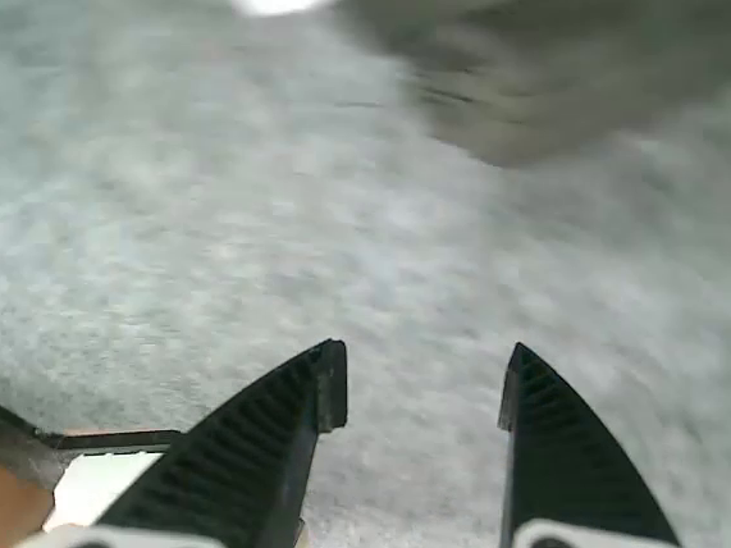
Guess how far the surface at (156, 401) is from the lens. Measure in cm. 22.3 cm
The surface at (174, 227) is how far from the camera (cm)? 17.1 cm
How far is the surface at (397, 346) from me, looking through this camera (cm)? 18.7 cm
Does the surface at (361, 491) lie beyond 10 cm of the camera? yes
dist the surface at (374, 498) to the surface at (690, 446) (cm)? 12.1 cm
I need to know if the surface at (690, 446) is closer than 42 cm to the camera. yes
